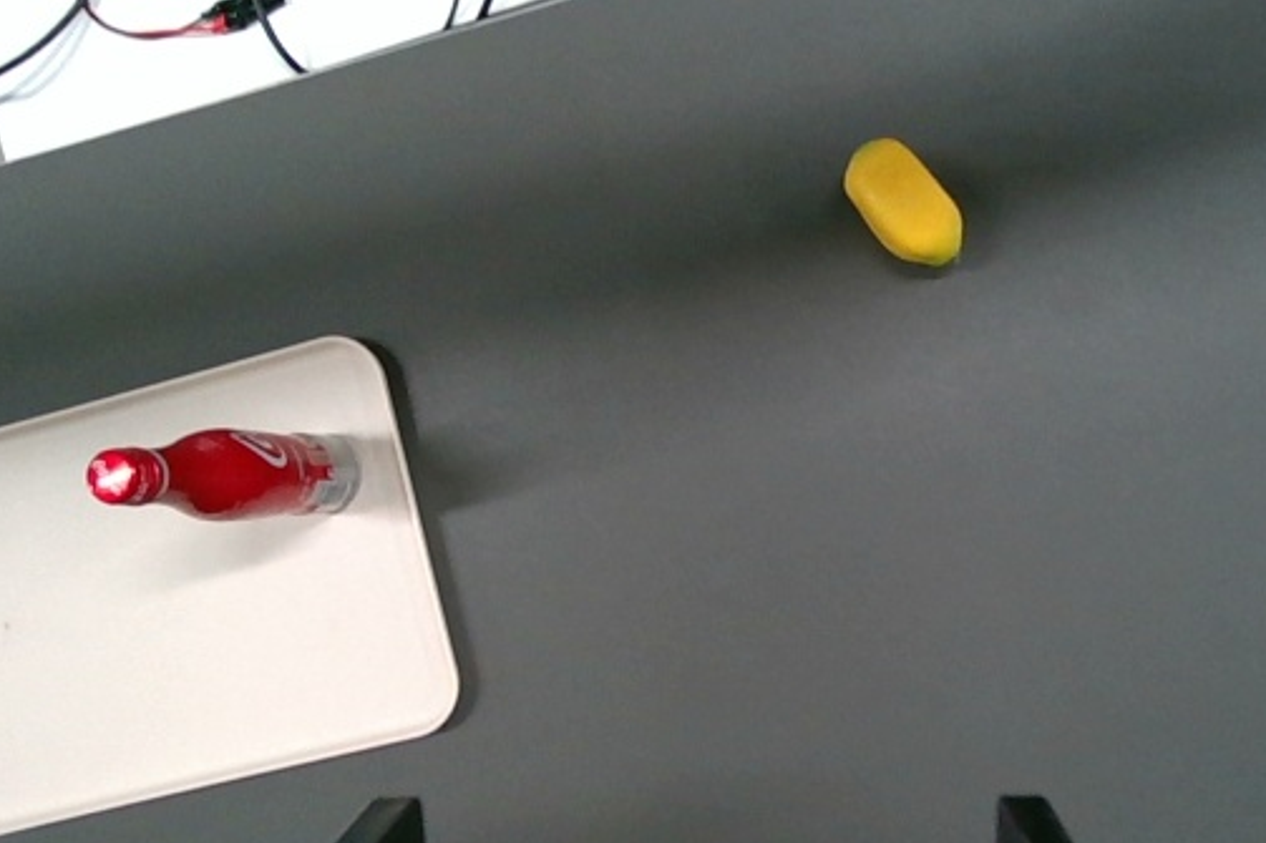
width of the bottle? Use m. Tell me briefly.

Probably around 0.049 meters.

Of the tray and the bottle, which sits deeper in the scene? Answer in a sentence.

The tray is more distant.

Say how far the tray at 142,655 is from the bottle at 215,474. Use m. Tell me briefly.

0.231 meters or so.

